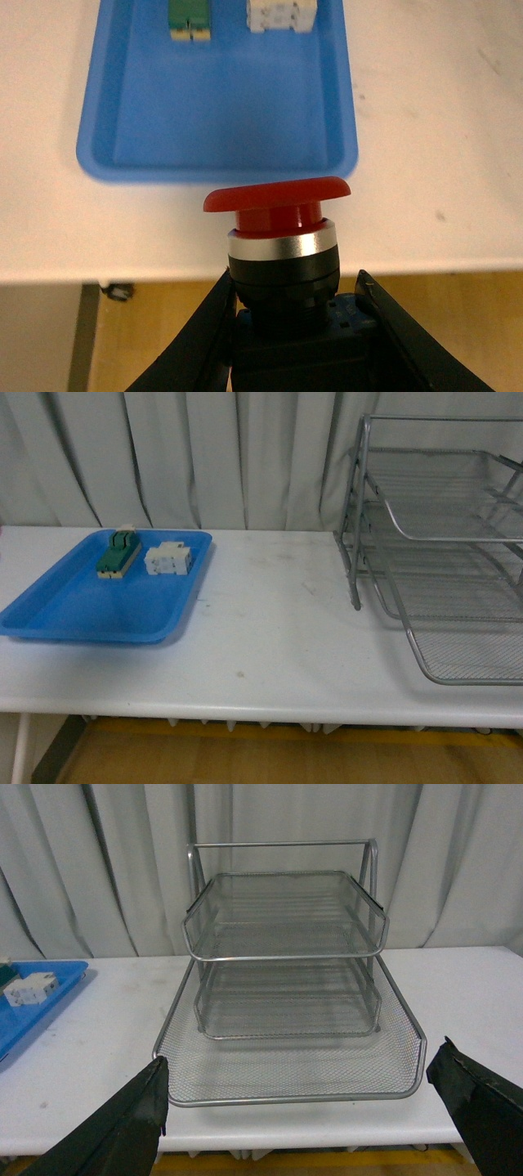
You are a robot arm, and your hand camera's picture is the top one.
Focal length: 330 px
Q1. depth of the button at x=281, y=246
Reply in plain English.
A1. I'd estimate 7.5 centimetres.

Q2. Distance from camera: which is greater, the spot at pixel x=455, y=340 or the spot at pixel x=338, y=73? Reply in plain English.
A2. The spot at pixel x=455, y=340 is further away.

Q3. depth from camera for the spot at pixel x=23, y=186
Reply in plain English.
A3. About 31.0 centimetres.

